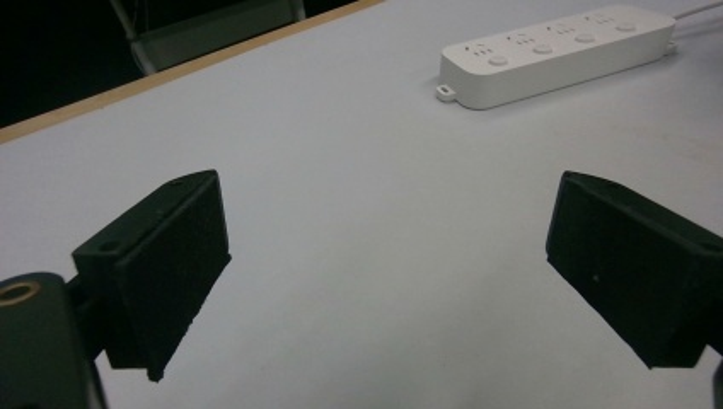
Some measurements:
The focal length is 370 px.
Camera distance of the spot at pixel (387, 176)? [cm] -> 26.2 cm, roughly.
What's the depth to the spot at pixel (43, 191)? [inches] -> Maybe 11.9 in.
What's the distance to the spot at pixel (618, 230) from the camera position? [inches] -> Its depth is about 3.0 in.
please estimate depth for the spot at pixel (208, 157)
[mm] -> Estimated at 308 mm.
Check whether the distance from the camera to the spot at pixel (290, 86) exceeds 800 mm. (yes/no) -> no
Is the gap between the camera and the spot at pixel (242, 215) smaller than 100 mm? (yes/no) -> no
